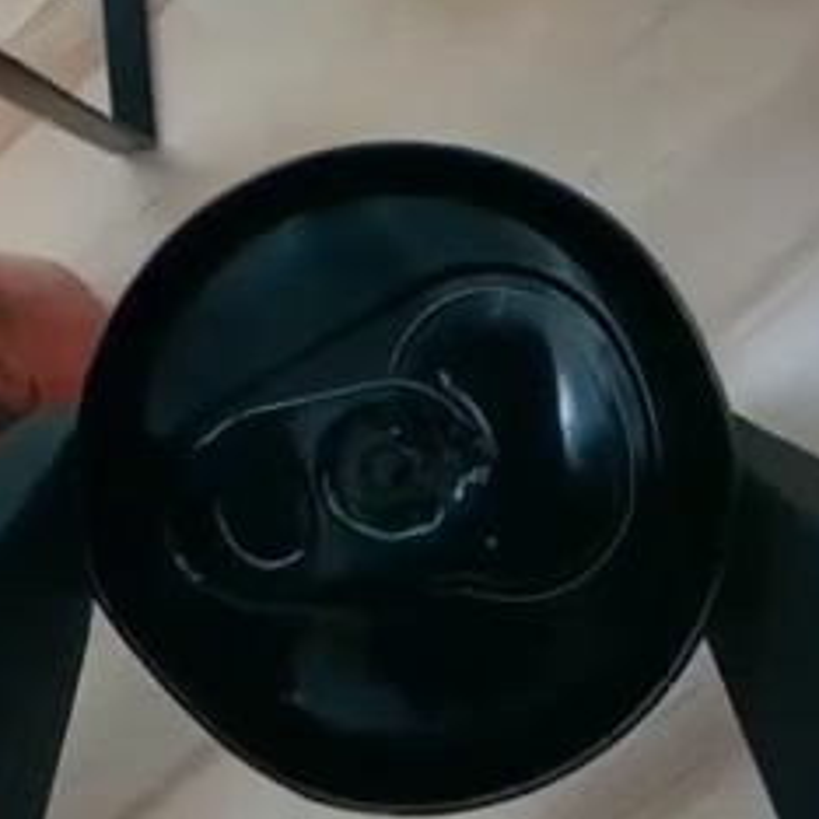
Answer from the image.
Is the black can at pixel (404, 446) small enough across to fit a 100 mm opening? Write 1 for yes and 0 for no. 1
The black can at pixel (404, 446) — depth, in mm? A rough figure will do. 91 mm
